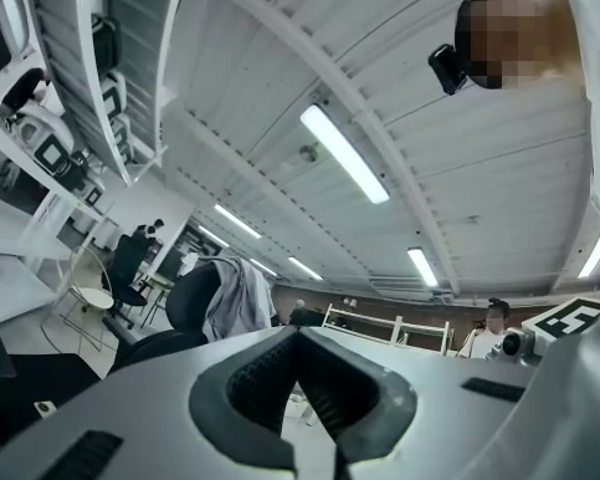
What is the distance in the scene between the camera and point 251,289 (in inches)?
12.97

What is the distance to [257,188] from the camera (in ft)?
10.562

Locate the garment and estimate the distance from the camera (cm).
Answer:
(241, 295), 32.9 cm

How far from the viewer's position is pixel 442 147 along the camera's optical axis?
4.752 ft

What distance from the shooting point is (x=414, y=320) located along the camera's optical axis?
3.799 m

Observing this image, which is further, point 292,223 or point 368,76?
point 292,223

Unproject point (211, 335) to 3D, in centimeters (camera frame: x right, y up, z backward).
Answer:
(-14.7, -16.1, -27.9)

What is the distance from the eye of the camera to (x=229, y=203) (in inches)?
172.51

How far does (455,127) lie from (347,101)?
999mm

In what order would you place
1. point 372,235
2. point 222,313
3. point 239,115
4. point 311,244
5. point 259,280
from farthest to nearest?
point 311,244 → point 372,235 → point 239,115 → point 259,280 → point 222,313

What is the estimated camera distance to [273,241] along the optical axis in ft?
16.644

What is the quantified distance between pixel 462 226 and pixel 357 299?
11.768 feet

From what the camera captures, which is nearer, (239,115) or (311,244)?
(239,115)

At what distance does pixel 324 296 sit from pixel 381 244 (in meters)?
2.572

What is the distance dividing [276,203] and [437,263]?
3.156 metres

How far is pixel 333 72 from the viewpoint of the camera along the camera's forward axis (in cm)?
120.3

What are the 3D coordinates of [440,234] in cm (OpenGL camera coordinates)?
(204.5, 7.3, -238.7)

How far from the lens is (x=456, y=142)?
52.61 inches
